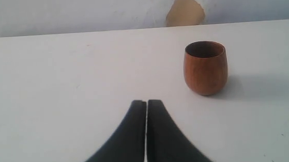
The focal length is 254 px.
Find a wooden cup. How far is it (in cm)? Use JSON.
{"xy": [205, 67], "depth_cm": 40.0}
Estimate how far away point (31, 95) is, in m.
0.495
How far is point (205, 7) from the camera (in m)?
0.740
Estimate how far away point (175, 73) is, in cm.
50.9
